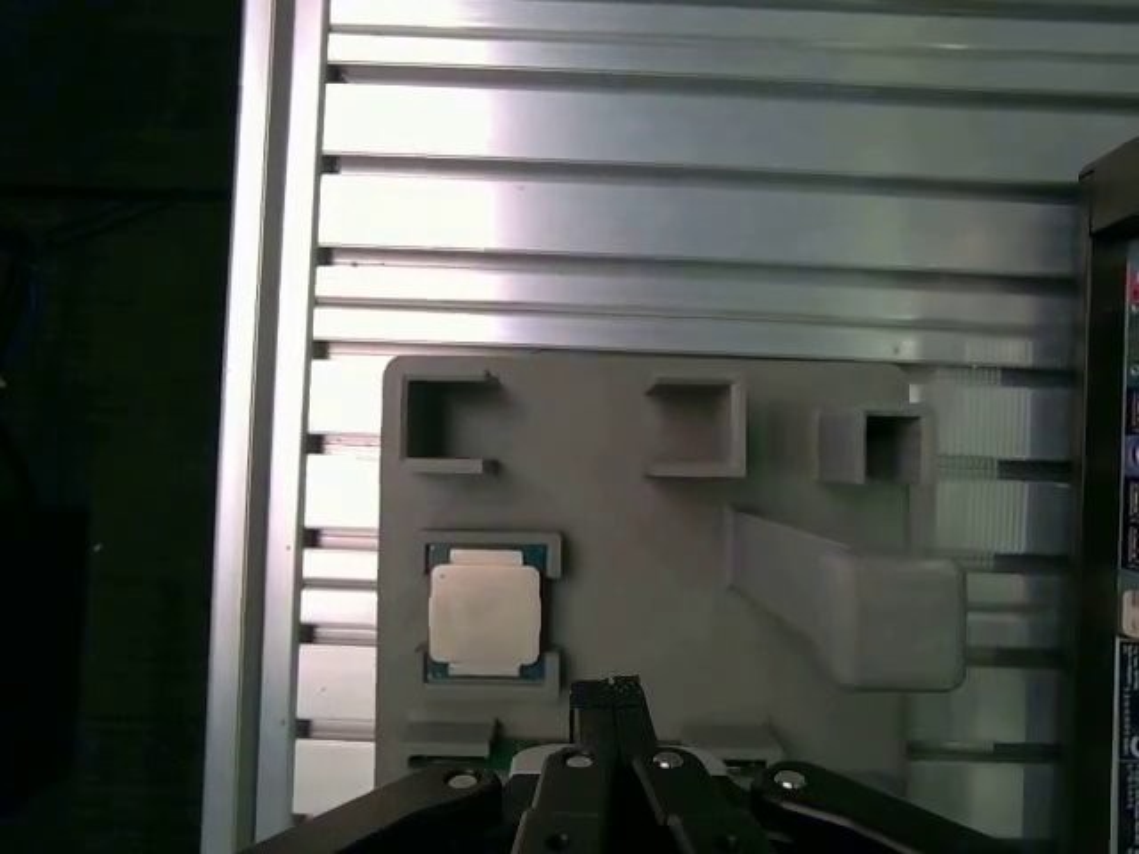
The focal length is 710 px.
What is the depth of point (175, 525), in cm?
113.4
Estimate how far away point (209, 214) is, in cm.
114.8
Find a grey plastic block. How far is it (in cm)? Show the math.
Location: (880, 618)
Opposite edges: (829, 673), (858, 554)
Size in the image = sqrt((858 - 829)**2 + (673 - 554)**2) = 122 px
True size ~ 2.7 cm
Depth = focal length * true size / size in the image = 710 * 2.7 / 122 = 15.7 cm
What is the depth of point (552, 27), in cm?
30.3
